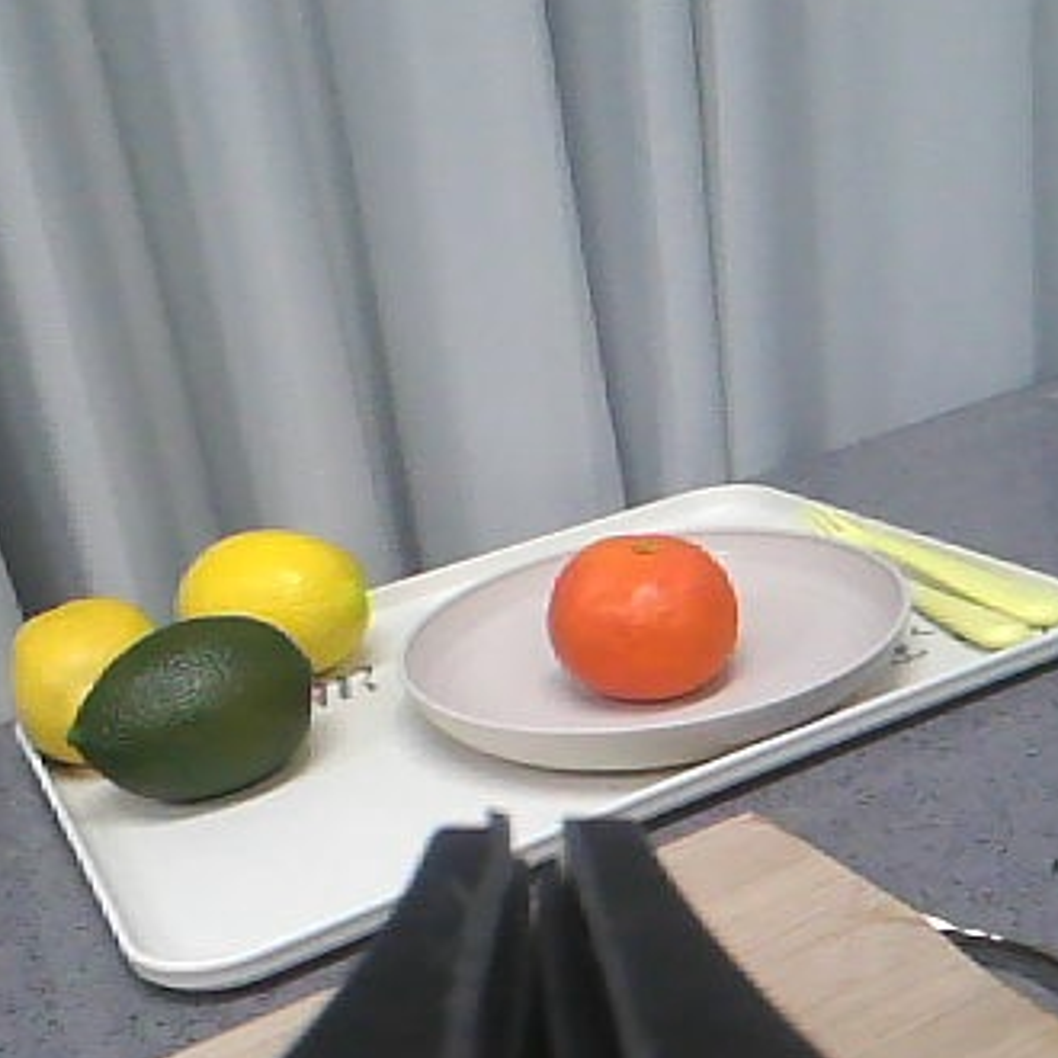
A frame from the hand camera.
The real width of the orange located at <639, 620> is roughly 7 cm.
